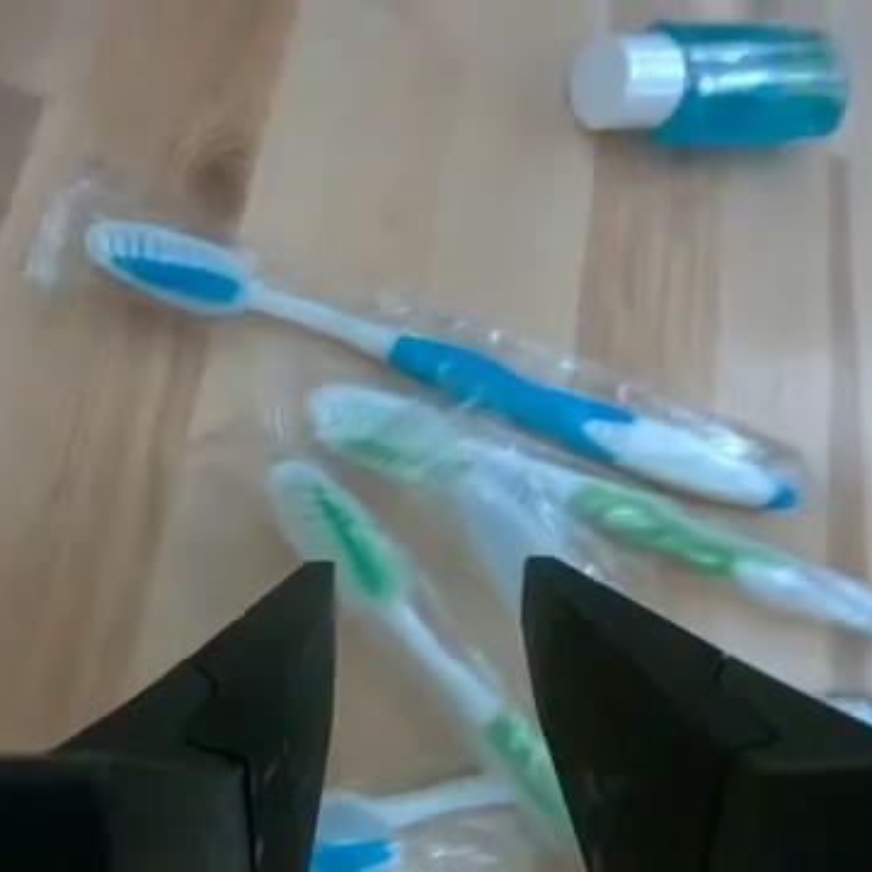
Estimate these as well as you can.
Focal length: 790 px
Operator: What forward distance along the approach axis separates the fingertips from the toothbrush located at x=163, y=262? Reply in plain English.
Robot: The fingertips would draw even with the toothbrush located at x=163, y=262 after a forward move of 59 mm.
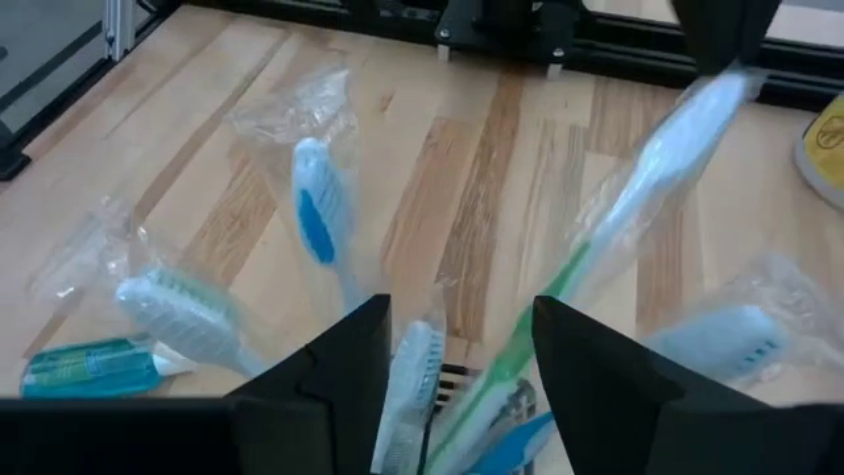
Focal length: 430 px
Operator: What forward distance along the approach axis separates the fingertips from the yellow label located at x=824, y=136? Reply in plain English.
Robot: The fingertips would draw even with the yellow label located at x=824, y=136 after a forward move of 231 mm.
